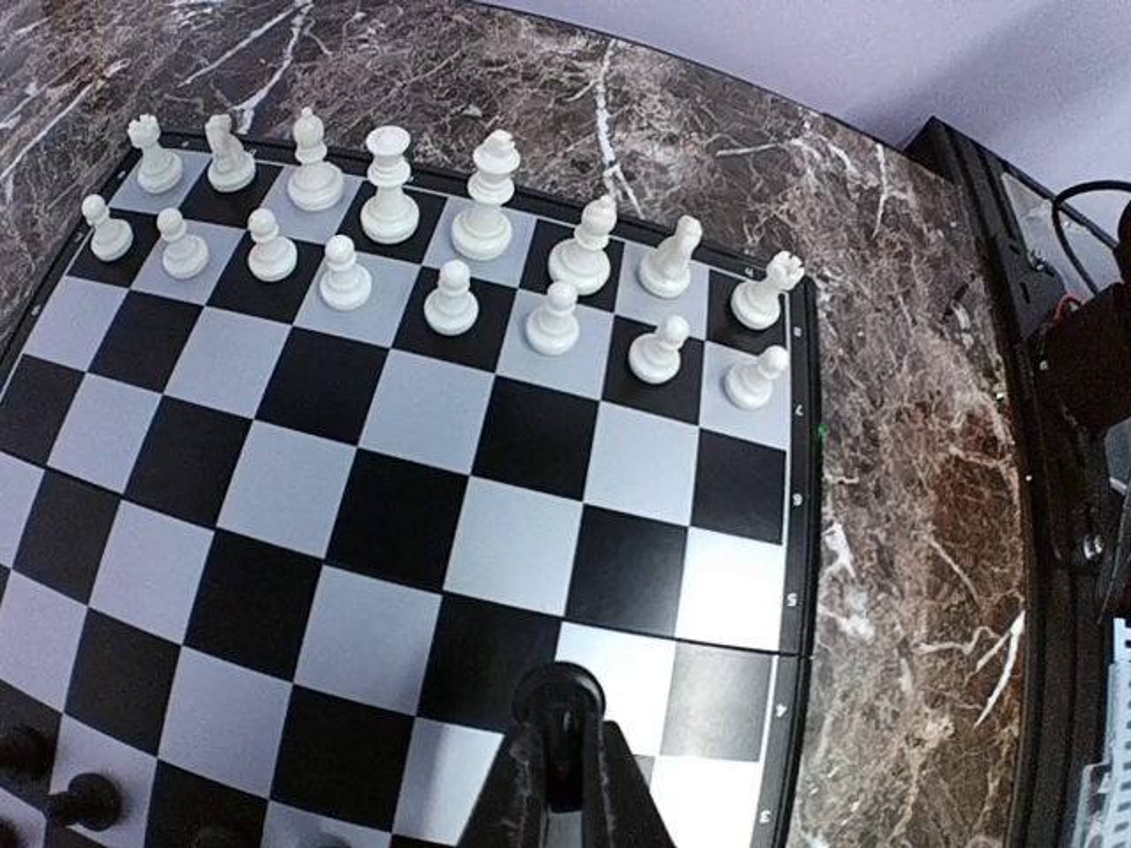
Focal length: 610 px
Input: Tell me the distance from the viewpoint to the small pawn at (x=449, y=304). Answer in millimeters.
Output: around 168 millimeters
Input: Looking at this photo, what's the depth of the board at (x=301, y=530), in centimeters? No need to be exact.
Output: around 15 centimeters
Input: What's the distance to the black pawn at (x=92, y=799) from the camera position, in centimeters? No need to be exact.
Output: around 10 centimeters
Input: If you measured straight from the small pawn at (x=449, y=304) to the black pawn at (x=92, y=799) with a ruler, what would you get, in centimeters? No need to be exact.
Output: around 17 centimeters
